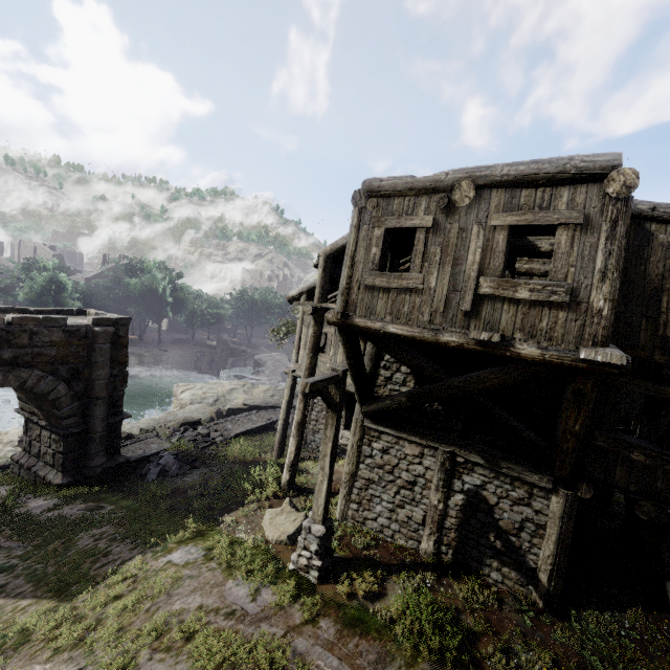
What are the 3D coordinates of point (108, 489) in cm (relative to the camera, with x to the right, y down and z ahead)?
(-795, 542, 1175)

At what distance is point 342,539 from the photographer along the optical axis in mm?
8969

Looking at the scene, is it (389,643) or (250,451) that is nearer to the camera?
(389,643)

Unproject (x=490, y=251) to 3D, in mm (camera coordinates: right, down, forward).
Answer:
(2759, -1477, 5945)

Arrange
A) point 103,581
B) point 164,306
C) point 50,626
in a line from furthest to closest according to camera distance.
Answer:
point 164,306 → point 103,581 → point 50,626

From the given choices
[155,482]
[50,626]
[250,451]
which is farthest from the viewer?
[250,451]

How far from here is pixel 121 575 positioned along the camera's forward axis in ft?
22.9

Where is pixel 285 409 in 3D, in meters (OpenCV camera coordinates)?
(-2.14, 3.22, 14.39)

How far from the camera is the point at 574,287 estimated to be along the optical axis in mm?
5258

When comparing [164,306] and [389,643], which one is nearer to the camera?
[389,643]

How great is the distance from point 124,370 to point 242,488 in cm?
633

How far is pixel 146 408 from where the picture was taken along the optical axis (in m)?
29.8

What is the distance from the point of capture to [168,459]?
13.9 metres

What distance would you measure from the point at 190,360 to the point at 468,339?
4948cm

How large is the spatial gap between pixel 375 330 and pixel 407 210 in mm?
2512

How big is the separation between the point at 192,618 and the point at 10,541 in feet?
18.3

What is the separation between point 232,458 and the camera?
14688 mm

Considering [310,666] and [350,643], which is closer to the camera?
[310,666]

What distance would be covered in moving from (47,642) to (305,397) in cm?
722

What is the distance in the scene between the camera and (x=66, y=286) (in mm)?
37594

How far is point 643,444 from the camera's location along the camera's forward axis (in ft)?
21.4

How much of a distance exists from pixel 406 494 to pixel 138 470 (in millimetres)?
10483

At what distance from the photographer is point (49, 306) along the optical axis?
38.1 metres
